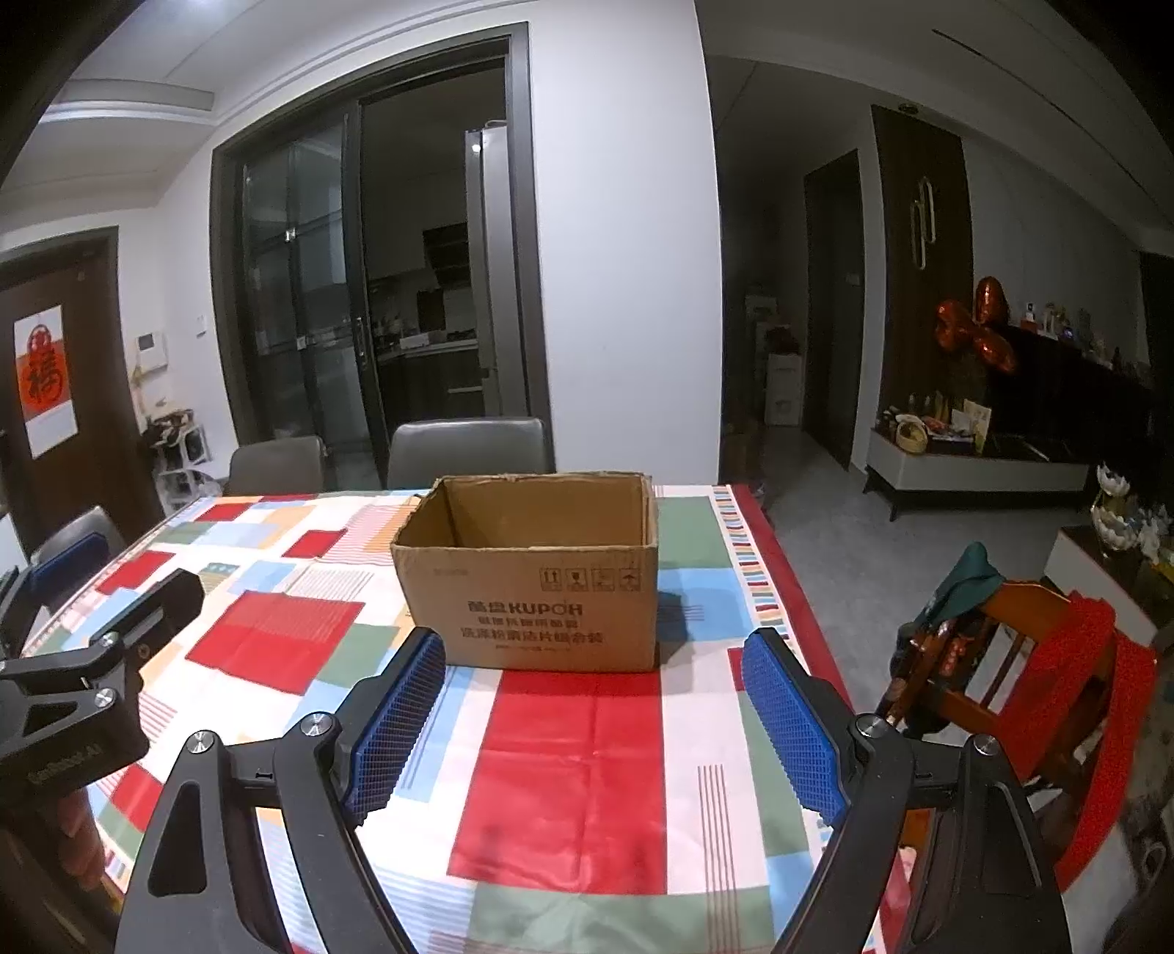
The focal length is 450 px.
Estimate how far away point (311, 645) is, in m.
0.45
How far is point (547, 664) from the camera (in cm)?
41.8
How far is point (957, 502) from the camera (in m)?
2.04
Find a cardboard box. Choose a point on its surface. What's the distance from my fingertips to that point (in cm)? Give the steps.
Where the fingertips would meet: pixel (597, 630), depth ~ 12.9 cm
Cardboard box: pixel (536, 571), depth ~ 36.2 cm
Ahead = object depth - fingertip depth = 36.2 - 12.9 = 23.3 cm
Right of the fingertips ~ -4.8 cm
Down from the fingertips ~ 1.7 cm
Total distance = sqrt(ahead**2 + right**2 + down**2) = sqrt(23.3**2 + (-4.8)**2 + 1.7**2) = 23.8 cm
